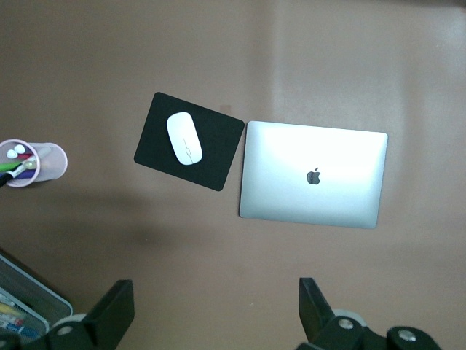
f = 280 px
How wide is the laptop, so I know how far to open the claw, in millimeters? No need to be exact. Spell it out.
two hundred eleven millimetres

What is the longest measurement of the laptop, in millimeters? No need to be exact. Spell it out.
three hundred one millimetres

